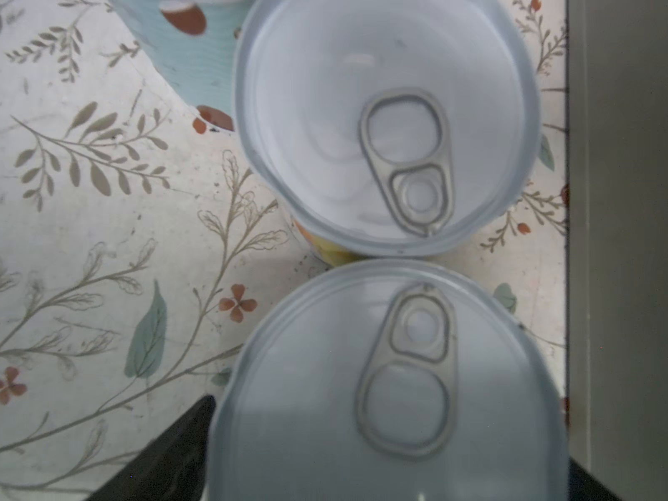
real distance the surface at (40,148) to the can @ (387,381) (centimeters) ... 16.2
the surface at (635,412) range from camera (centimeters) ... 9.1
sensor-to-can @ (387,381) distance (centimeters) ... 5.9
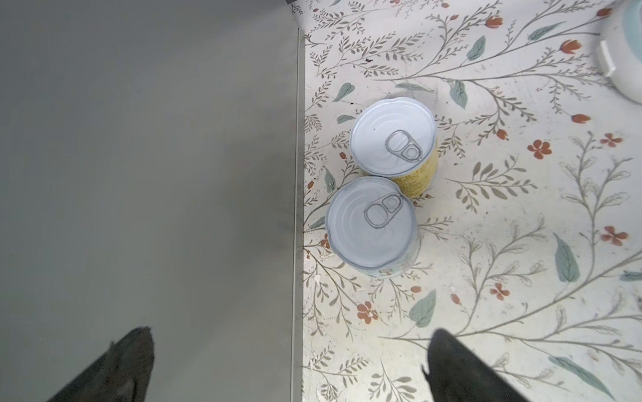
real distance the surface at (522,127) to the surface at (501,106) (centimeters) ... 2.8
the surface at (459,2) range from camera (centimeters) ... 34.8
sensor-to-floor mat @ (511,287) distance (centimeters) ... 25.0
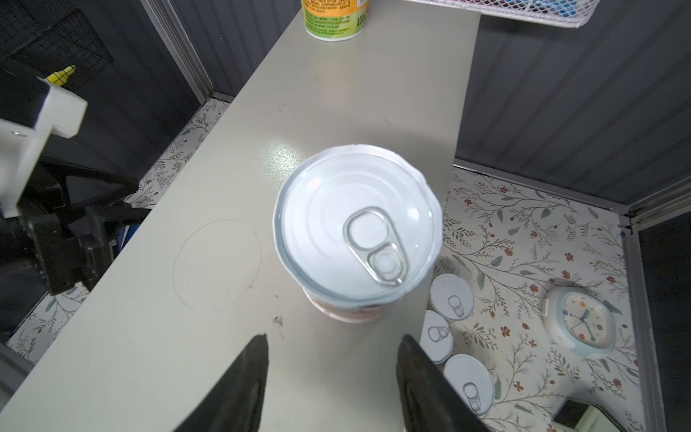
real distance the orange-green can @ (335,18) to the pale blue clock @ (579,321) (centimeters) ... 59.2
the pink can @ (355,224) range from camera (centimeters) ... 10.7
sensor-to-pale blue clock @ (579,321) distance (centimeters) ... 42.3
